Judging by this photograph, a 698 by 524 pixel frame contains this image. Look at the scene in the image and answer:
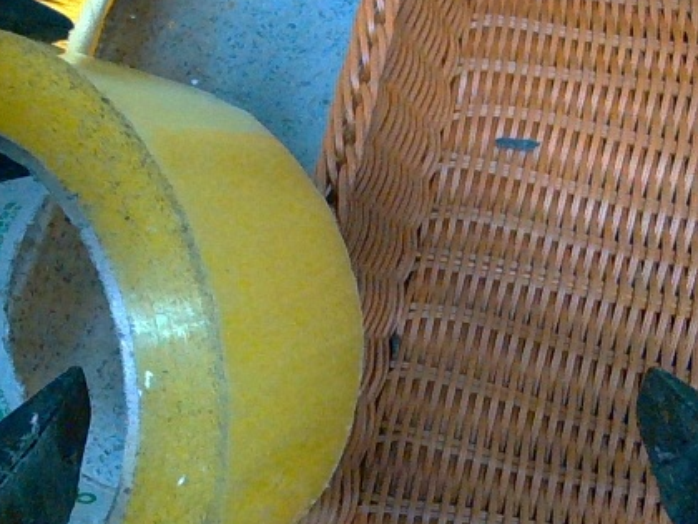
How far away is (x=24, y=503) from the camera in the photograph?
74 millimetres

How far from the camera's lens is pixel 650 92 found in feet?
0.873

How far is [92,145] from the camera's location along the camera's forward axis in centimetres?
8.6

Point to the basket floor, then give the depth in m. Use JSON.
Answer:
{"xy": [595, 162], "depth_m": 0.260}

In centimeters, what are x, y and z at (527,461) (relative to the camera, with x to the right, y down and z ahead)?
(6.1, 6.8, 23.4)

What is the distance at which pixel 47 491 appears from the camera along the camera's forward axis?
0.264ft

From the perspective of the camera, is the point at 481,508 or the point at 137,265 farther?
the point at 481,508

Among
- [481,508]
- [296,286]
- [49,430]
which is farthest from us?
[481,508]

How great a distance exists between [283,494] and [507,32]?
23.3 centimetres

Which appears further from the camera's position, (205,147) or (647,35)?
(647,35)

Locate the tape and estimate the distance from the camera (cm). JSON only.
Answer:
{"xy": [230, 260], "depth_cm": 8.8}

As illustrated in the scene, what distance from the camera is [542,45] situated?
27.5 centimetres

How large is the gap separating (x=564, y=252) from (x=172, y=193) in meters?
0.198

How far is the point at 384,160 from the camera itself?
0.231 metres

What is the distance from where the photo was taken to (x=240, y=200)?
96 millimetres

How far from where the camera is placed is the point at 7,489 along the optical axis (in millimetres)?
69

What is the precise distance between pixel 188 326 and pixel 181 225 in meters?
0.013

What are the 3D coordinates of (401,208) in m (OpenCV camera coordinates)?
(0.019, -0.020, 0.244)

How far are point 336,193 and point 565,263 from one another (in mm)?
97
